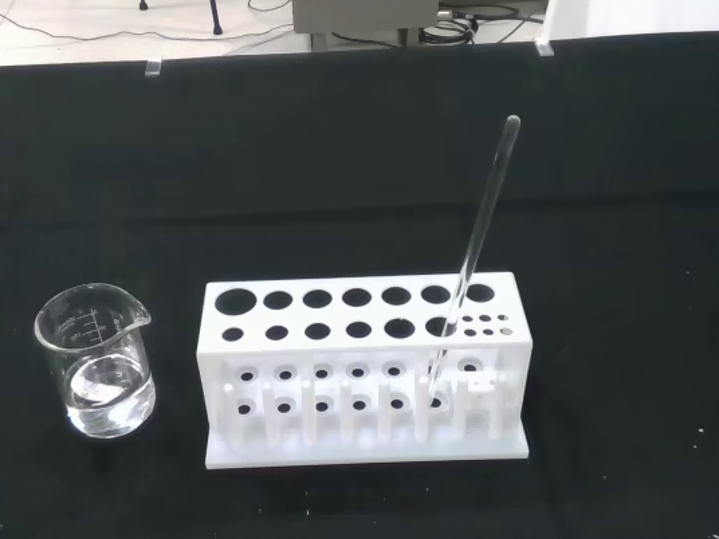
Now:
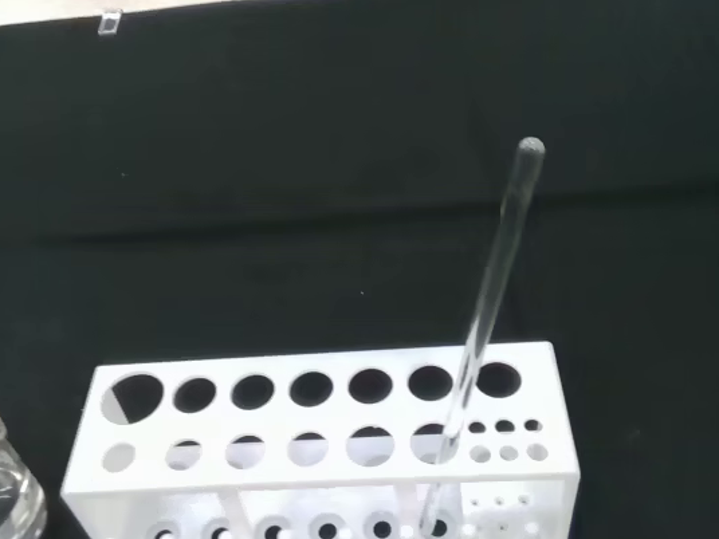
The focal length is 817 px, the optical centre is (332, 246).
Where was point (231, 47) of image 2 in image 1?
[256, 90]
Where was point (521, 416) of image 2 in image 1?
[495, 312]
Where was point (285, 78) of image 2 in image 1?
[301, 114]
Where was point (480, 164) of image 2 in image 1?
[454, 179]
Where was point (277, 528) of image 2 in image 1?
[322, 405]
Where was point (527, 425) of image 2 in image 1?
[499, 317]
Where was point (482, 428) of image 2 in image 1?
[470, 319]
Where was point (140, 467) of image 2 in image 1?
[248, 339]
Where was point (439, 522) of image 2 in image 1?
[434, 400]
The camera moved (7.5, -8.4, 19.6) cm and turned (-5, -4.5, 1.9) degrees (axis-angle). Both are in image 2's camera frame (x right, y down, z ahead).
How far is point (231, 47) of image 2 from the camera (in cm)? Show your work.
Match in image 1: (256, 90)
Lens distortion: small
With the camera's turn undone = (256, 90) rotated by (5, 4.5, -1.9) degrees = (313, 17)
Disparity in x = 313 - 231 = 82 px
Pixels from centre = 313 - 332 = -19 px
Depth = (focal length * move right - pixels from centre * move ahead) / disparity = (817 * 7.5 - (-19) * 19.6) / 82 = (6127.5 - (-372.4)) / 82 = 6499.9 / 82 = 79.3 cm
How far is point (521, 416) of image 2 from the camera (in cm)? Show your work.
Match in image 1: (495, 312)
Lens distortion: small
With the camera's turn undone = (495, 312) rotated by (5, 4.5, -1.9) degrees = (563, 235)
Disparity in y = 235 - 416 = -181 px
Pixels from centre = 235 - 246 = -11 px
Depth = (focal length * move down - pixels from centre * move ahead) / disparity = (817 * (-8.4) - (-11) * 19.6) / (-181) = (-6862.8 - (-215.6)) / (-181) = -6647.2 / (-181) = 36.7 cm
